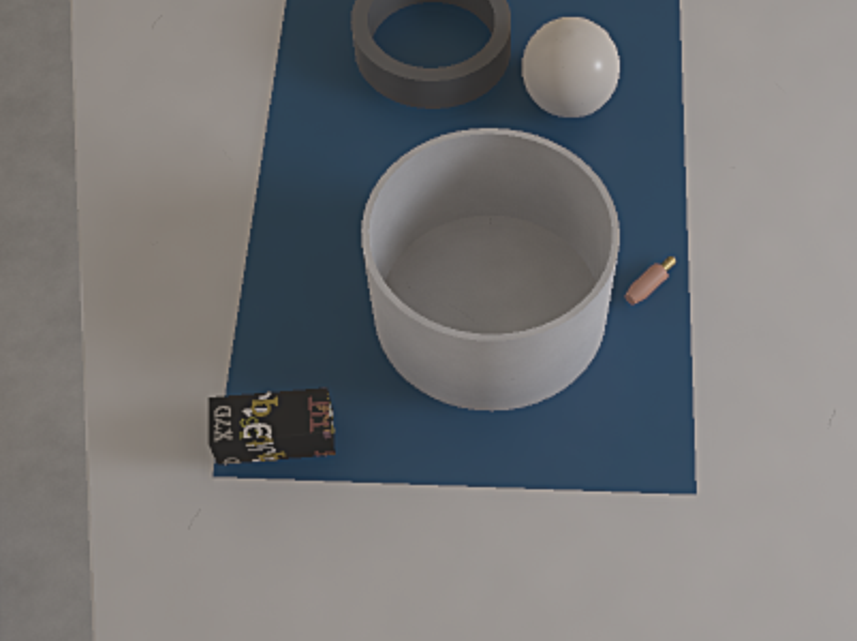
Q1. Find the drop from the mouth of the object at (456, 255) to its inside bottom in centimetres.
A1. ~7.1 centimetres

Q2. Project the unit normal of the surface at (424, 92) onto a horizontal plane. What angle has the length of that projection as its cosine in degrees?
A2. ~0 deg

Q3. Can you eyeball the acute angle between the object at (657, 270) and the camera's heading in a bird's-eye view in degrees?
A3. ~49 deg

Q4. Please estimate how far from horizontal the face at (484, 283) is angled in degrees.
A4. ~0 deg

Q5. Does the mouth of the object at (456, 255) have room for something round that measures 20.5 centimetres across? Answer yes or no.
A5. No

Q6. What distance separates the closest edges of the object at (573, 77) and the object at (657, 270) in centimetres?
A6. ~10.1 centimetres

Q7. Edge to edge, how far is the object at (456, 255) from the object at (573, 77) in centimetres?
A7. ~6.2 centimetres

